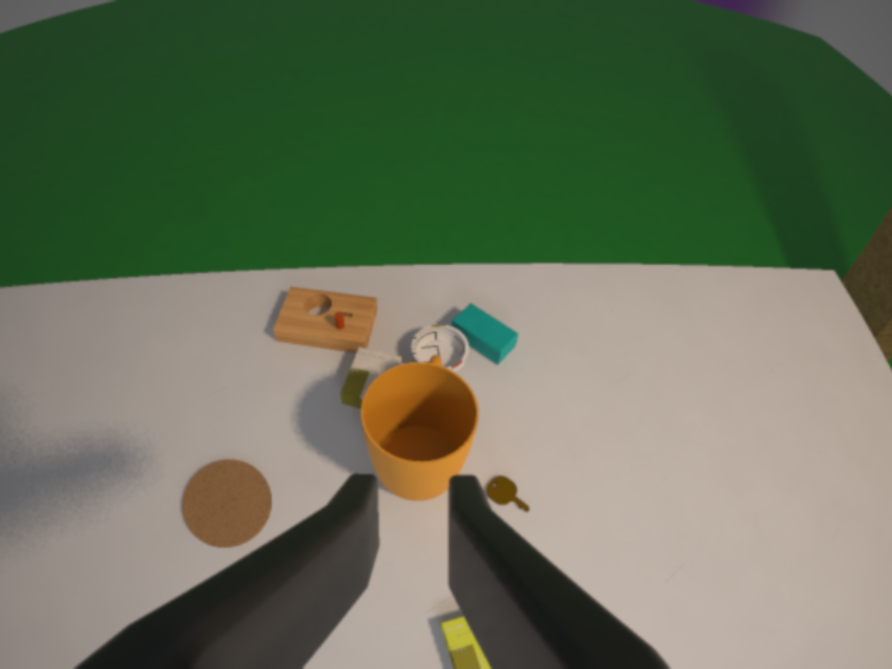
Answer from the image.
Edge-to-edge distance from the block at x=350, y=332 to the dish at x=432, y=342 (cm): 5
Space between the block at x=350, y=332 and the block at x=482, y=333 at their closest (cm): 8
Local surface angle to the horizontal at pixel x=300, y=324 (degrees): 0
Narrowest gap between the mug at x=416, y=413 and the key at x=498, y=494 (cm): 3
